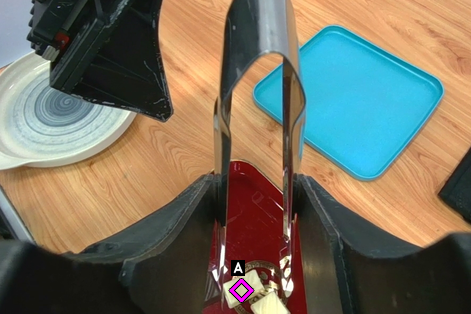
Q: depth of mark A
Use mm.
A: About 307 mm.
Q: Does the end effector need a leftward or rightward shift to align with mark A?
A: That's left.
